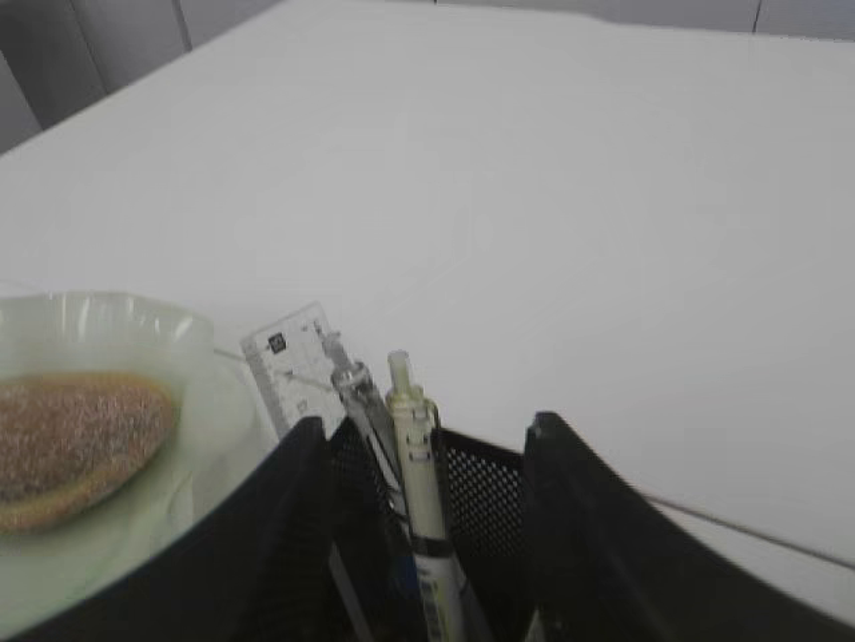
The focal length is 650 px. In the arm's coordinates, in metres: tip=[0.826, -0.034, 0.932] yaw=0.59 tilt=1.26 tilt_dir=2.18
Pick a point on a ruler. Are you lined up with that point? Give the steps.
Ruler: pixel (297, 365)
Going straight down, the gripper lands at: (442, 630)
Gap right in the picture ≈ -0.037 m
Gap up in the picture ≈ 0.051 m
Picture right, in the arm's axes = (cos(yaw), sin(yaw)) = (cos(0.59), sin(0.59)) = (0.831, 0.556)
Picture up, in the arm's axes = (-sin(yaw), cos(yaw)) = (-0.556, 0.831)
Move = gap right × picture right + gap up × picture up = -0.037 × (0.831, 0.556) + 0.051 × (-0.556, 0.831) = (-0.059, 0.022) m
Goal = tip + move = (0.826, -0.034) + (-0.059, 0.022) = (0.767, -0.012) m
Length of the move = √((-0.059)² + 0.022²) = 0.063 m
Lined up (within 0.02 m)? 0.063 ≥ 0.02, so no
